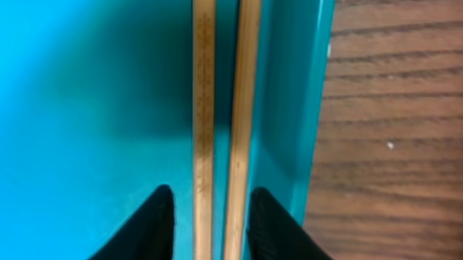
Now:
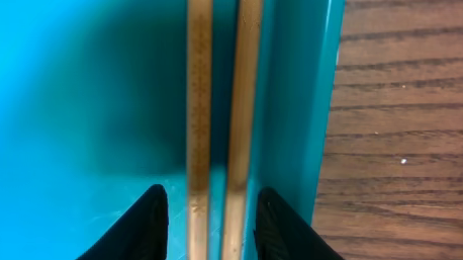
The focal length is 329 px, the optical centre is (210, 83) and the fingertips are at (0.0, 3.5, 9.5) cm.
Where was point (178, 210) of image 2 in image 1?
[185, 189]
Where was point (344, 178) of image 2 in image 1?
[336, 161]
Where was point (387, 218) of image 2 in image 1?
[376, 197]
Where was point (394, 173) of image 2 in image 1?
[382, 156]
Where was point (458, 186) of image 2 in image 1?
[440, 168]
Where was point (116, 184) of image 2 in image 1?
[128, 166]
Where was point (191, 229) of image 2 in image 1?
[197, 208]
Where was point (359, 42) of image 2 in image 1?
[349, 37]
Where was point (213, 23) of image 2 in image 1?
[216, 20]
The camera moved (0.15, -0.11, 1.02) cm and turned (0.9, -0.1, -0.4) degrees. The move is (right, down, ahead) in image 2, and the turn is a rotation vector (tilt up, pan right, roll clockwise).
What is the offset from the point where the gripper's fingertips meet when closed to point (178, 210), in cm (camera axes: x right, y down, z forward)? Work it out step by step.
In image 1: (185, 189)
Lens distortion: small, but there's too little parallax to triangulate reliably
Depth by eye ≈ 11.3 cm
Right of the camera = (x - centre x) * depth / focal length = (178 - 210) * 11.3 / 329 = -1.1 cm
Down from the camera = (y - centre y) * depth / focal length = (210 - 83) * 11.3 / 329 = 4.4 cm
From the fingertips = (right, down, depth) - fingertips = (-1.1, 4.4, 11.3) - (0.0, 3.5, 9.5) = (-1.1, 0.9, 1.8) cm
If I closed now, would that point be between the fingertips? maybe
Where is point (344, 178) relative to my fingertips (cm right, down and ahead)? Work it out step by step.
In image 1: (336, 161)
Lens distortion: small
Corrected for the turn = (336, 161) rotated by (-0.9, 0.1, 0.4) degrees = (337, 167)
Parallax in y = 167 - 178 = -11 px
Pixels from centre = 167 - 83 = 84 px
Depth = (focal length * move down - pixels from centre * move ahead) / parallax = (329 * (-0.11) - 84 * 1.02) / (-11) = (-36.19 - 85.68) / (-11) = -121.87 / (-11) = 11.1 cm
Right of the camera = (x - centre x) * depth / focal length = (344 - 210) * 11.1 / 329 = 4.5 cm
Down from the camera = (y - centre y) * depth / focal length = (178 - 83) * 11.1 / 329 = 3.2 cm
From the fingertips = (right, down, depth) - fingertips = (4.5, 3.2, 11.1) - (0.0, 3.5, 9.5) = (4.5, -0.3, 1.6) cm
If I closed now, would that point be between the fingertips? no
